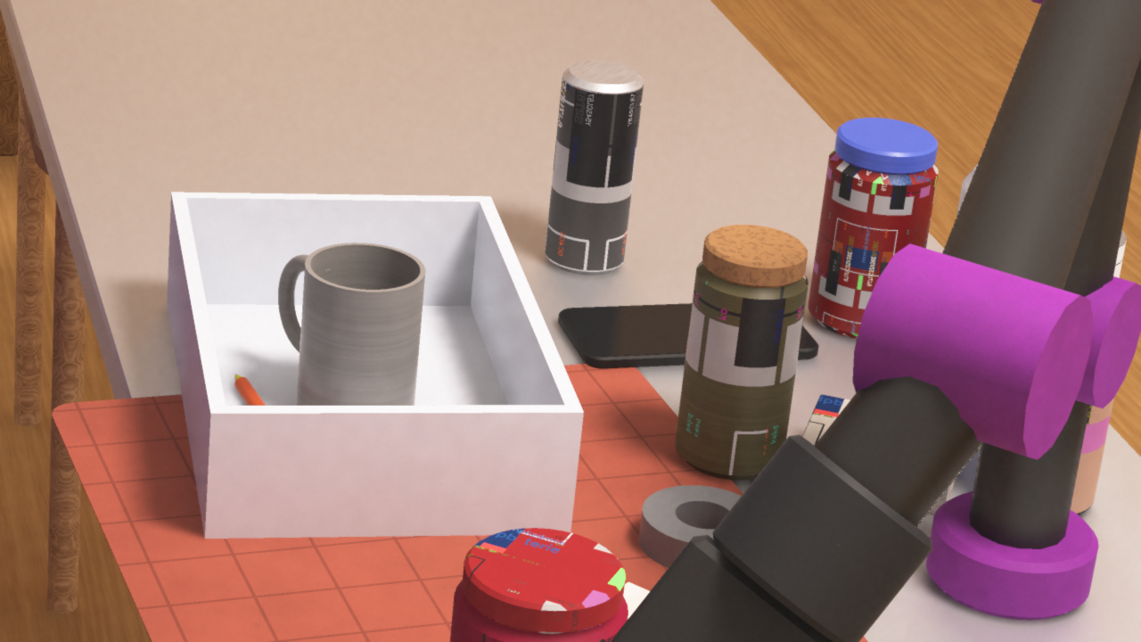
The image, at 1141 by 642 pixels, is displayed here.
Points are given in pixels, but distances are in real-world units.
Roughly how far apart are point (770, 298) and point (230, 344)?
0.351 m

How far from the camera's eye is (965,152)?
4.014m

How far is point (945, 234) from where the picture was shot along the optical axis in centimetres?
373.3

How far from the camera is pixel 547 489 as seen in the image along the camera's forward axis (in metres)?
1.573

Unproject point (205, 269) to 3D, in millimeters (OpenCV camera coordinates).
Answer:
(-227, -32, 1796)

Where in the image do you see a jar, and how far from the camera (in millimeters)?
(742, 350), 1624 millimeters

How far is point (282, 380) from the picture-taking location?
67.71 inches

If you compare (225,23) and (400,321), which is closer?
(400,321)

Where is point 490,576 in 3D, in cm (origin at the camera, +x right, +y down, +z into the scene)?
(-3.6, 11.5, 129.9)

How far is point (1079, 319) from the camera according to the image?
3.777ft

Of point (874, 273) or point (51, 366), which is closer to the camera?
point (874, 273)

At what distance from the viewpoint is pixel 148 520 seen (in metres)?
1.557

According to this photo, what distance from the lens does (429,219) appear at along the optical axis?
71.30 inches

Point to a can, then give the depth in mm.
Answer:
[594, 167], 1877 mm

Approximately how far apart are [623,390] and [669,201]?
1.036 ft

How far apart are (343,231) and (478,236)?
0.278ft

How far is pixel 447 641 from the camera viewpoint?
4.831ft

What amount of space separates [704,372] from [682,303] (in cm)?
25.0

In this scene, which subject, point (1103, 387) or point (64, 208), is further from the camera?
point (64, 208)
